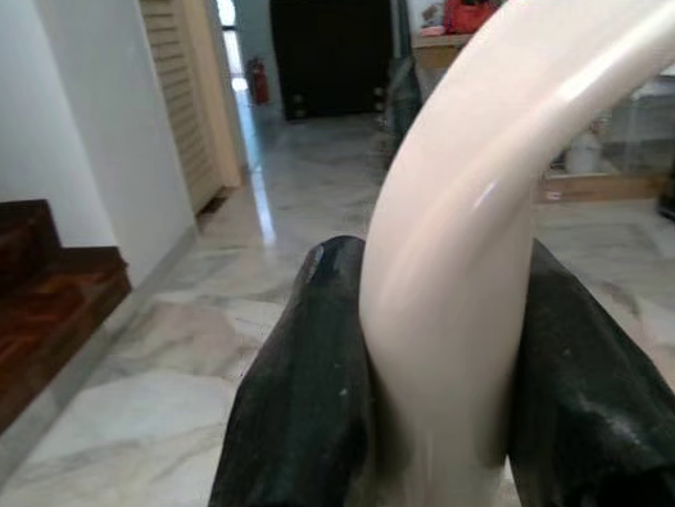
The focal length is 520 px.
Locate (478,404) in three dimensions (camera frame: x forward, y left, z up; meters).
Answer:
(0.063, -0.017, -0.019)

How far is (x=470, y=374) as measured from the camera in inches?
2.35

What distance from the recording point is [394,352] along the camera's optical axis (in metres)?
0.06

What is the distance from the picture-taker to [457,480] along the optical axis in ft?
0.23

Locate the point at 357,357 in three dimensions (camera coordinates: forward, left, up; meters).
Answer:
(0.060, -0.002, -0.012)

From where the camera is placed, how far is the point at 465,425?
0.06m

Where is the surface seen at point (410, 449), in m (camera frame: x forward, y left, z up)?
(0.065, -0.009, -0.025)

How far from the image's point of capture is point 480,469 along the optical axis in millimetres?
70

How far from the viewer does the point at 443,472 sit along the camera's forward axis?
6.8 centimetres

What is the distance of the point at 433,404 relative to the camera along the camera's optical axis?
6.1 centimetres

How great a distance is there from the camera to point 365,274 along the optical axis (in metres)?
0.06

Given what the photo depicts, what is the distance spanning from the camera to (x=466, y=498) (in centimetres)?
7.3
